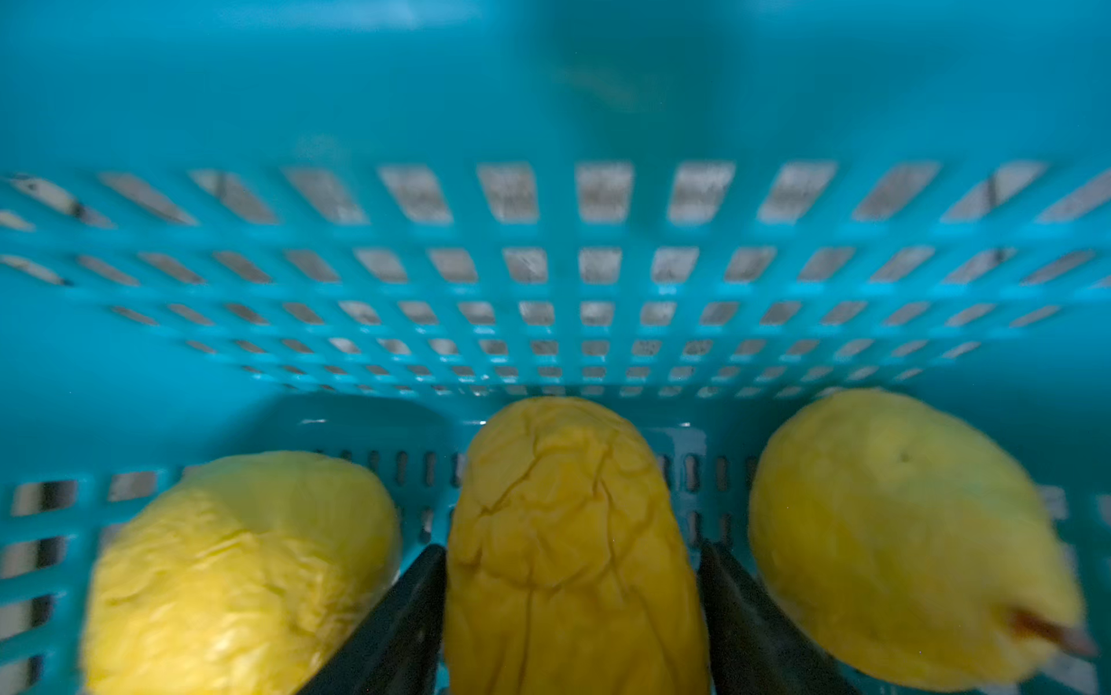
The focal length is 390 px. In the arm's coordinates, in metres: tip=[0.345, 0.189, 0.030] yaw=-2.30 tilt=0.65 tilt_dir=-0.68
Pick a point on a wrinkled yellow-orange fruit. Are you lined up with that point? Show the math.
Wrinkled yellow-orange fruit: pixel (571, 511)
Going straight down, the gripper lands at: (566, 565)
Error right in the image: about 0.002 m
Error up in the image: about 0.017 m
Image right, in the arm's axes = (cos(yaw), sin(yaw)) = (cos(-2.30), sin(-2.30)) = (-0.666, -0.746)
Image up, in the arm's axes = (-sin(yaw), cos(yaw)) = (0.746, -0.666)
Move = error right * image right + error up * image up = 0.002 * (-0.666, -0.746) + 0.017 * (0.746, -0.666) = (0.011, -0.013) m
Target = tip + move = (0.345, 0.189) + (0.011, -0.013) = (0.356, 0.176) m
Length of the move = sqrt(0.011^2 + (-0.013)^2) = 0.017 m
Lined up (within 0.02 m)? 0.017 < 0.02, so yes
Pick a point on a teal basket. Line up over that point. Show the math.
Teal basket: pixel (541, 90)
Going straight down, the gripper lands at: (566, 565)
Error right in the image: about 0.001 m
Error up in the image: about 0.059 m
Image right, in the arm's axes = (cos(yaw), sin(yaw)) = (cos(-2.30), sin(-2.30)) = (-0.666, -0.746)
Image up, in the arm's axes = (-sin(yaw), cos(yaw)) = (0.746, -0.666)
Move = error right * image right + error up * image up = 0.001 * (-0.666, -0.746) + 0.059 * (0.746, -0.666) = (0.043, -0.040) m
Target = tip + move = (0.345, 0.189) + (0.043, -0.040) = (0.388, 0.149) m
Length of the move = sqrt(0.043^2 + (-0.040)^2) = 0.059 m
Lined up to begin with (within 0.02 m)? 0.059 >= 0.02, so no
